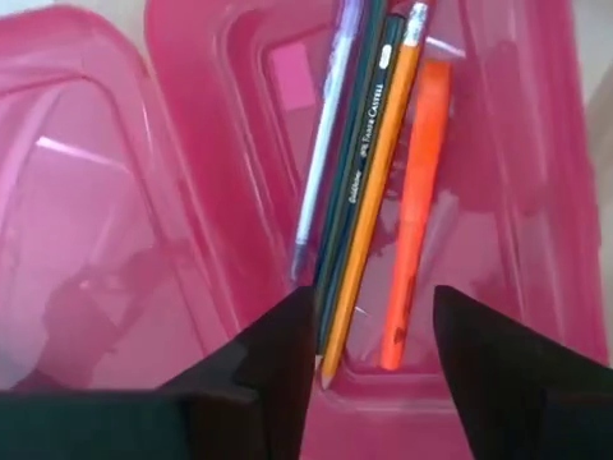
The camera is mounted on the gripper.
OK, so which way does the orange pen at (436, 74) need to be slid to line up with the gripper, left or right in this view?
left

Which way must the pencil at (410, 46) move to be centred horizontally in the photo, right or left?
left

